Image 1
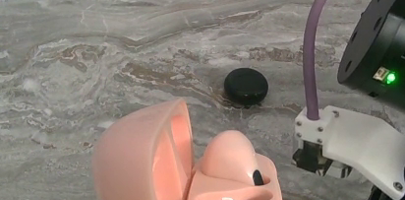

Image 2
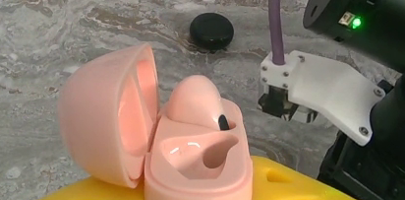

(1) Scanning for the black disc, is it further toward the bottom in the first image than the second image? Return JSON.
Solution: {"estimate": "yes"}
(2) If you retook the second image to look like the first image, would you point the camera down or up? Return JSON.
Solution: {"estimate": "up"}
